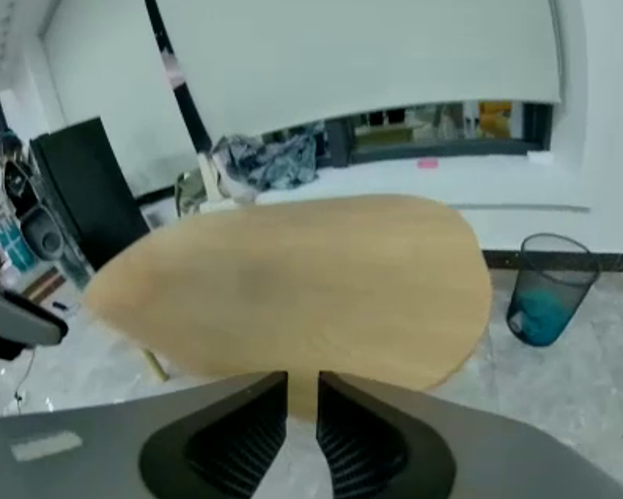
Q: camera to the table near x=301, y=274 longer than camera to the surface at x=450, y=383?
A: No
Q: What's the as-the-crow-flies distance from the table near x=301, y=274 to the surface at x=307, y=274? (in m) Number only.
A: 0.010
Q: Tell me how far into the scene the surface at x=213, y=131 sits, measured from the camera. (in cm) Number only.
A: 127.5
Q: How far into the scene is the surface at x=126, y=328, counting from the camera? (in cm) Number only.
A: 33.5
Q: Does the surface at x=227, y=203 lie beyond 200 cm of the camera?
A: No
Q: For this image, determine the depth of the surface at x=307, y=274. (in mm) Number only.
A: 352
